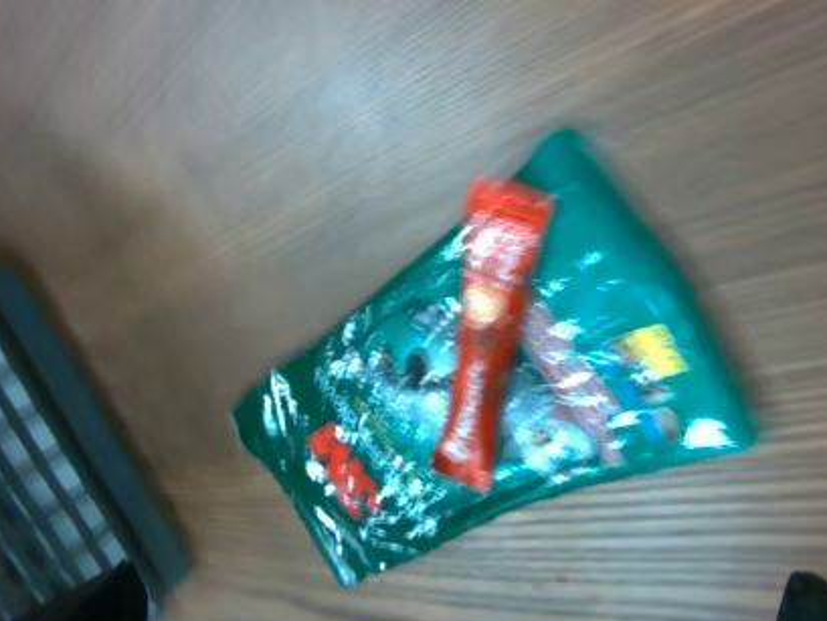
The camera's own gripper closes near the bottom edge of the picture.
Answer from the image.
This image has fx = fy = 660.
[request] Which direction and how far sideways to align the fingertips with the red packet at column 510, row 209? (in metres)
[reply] right by 0.017 metres
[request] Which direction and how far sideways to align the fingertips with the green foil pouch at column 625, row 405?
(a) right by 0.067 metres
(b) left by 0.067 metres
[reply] a
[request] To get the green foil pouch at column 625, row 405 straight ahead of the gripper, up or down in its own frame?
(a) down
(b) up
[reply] a
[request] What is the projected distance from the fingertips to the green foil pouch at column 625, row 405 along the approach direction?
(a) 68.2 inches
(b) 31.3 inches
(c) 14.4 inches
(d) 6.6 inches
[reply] d
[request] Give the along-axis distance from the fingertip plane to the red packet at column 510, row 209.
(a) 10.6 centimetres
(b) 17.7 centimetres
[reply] b
